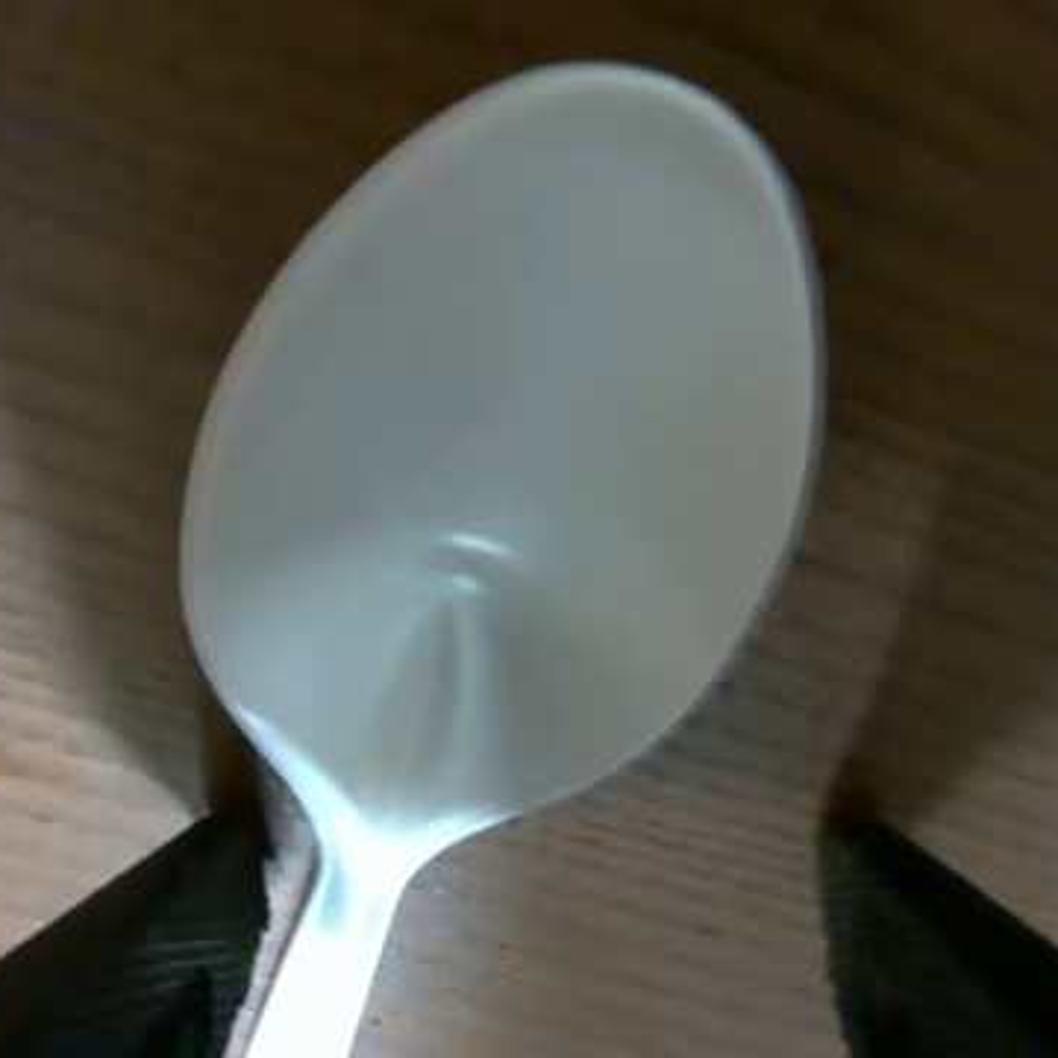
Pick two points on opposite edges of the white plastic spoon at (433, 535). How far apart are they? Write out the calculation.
Actual size: about 4.6 cm
Edge pixels: (237, 341), (648, 748)
Size in the image = sqrt((648 - 237)^2 + (748 - 341)^2) = 578 px
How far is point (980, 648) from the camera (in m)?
0.081
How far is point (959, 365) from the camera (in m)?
0.067
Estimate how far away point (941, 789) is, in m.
0.091
